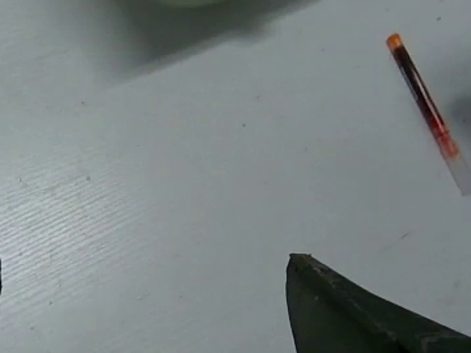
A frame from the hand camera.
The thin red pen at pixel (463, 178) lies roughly 357 millimetres from the fingertips.
